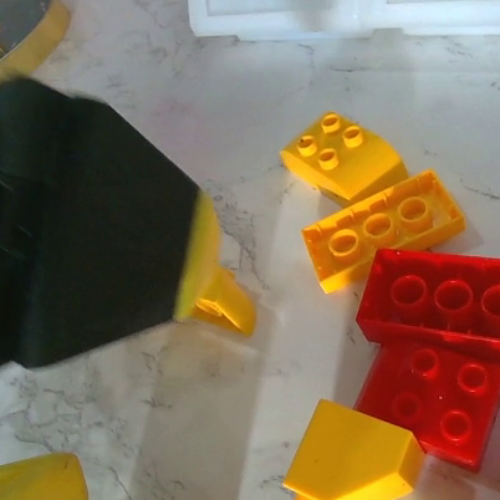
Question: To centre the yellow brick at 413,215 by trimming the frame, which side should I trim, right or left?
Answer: Left

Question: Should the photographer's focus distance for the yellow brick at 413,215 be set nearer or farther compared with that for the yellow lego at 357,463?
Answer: Farther

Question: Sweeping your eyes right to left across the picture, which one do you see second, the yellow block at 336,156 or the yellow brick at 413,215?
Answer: The yellow block

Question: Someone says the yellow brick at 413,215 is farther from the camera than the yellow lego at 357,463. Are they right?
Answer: Yes

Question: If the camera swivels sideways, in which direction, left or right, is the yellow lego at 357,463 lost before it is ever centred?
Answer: Left

